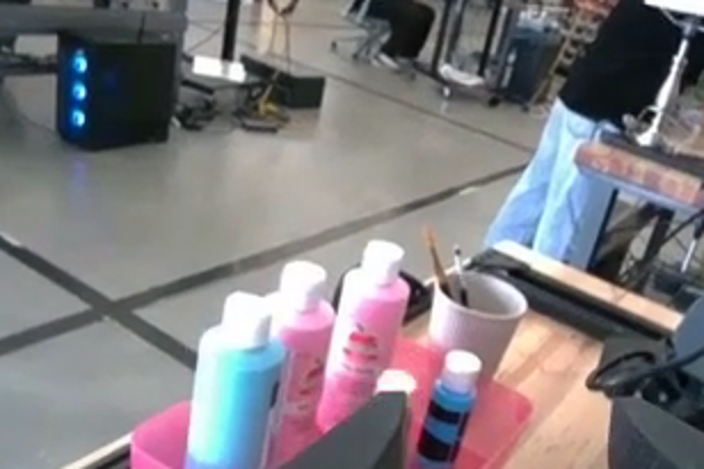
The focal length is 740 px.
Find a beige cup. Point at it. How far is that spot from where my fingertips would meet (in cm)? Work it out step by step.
Where the fingertips would meet: at (514, 442), depth ≈ 11.0 cm
Beige cup: at (474, 328), depth ≈ 62.2 cm
Forward = object depth - fingertip depth = 62.2 - 11.0 = 51.2 cm
Right of the fingertips ≈ 1.4 cm
Down from the fingertips ≈ -0.6 cm
Straight-line distance = √(forward² + right² + down²) = √(51.2² + 1.4² + (-0.6)²) = 51.2 cm
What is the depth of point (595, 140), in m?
1.94
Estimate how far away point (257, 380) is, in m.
0.42
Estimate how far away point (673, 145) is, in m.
2.02
